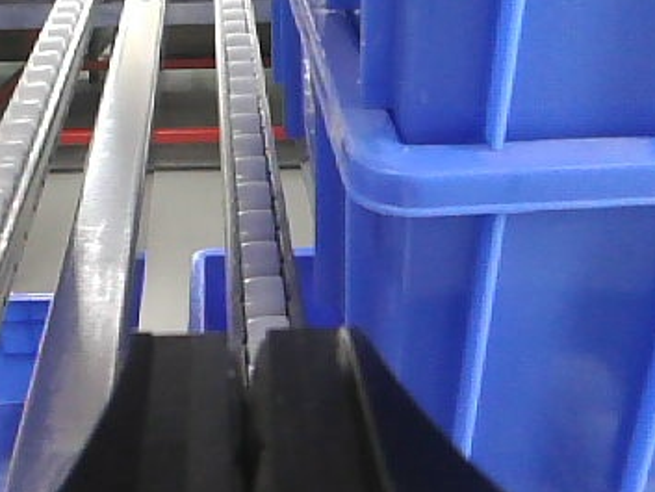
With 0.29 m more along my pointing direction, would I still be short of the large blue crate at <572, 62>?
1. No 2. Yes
1. No
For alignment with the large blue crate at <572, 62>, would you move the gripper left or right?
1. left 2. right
2. right
